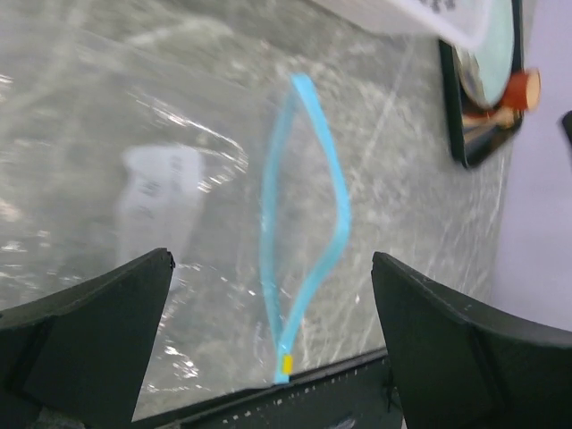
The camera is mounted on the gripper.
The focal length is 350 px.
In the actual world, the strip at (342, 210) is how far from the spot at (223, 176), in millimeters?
150 mm.
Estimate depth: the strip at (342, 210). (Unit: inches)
15.0 in.
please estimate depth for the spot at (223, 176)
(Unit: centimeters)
28.5 cm.
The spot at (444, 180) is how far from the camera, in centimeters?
51.6 cm.
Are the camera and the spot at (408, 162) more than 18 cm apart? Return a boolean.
True
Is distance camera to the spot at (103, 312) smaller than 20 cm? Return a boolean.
True
